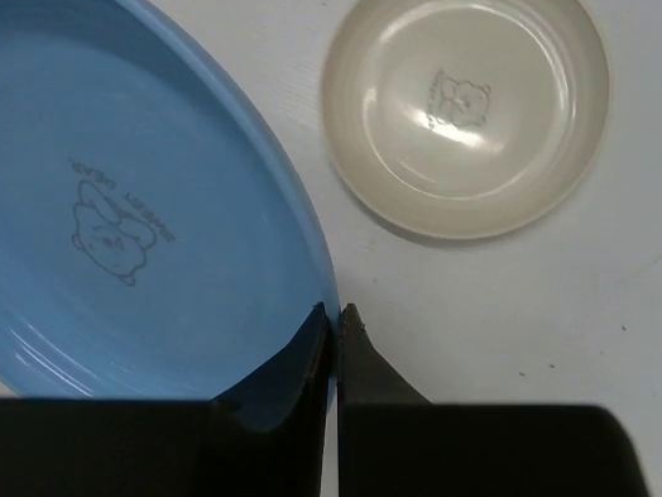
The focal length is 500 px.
Question: depth of the surface at 519,366
Answer: 13.9 inches

Question: Give a pixel on a blue plate, and its distance along the optical axis in inches.
Answer: 106,229, 7.3 inches

Question: Give the 3D distance separating the cream plate seen at 465,90 and the surface at 17,75.
Answer: 11.2 inches

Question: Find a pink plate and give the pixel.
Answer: Pink plate not visible

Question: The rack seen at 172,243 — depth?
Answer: Rack not found

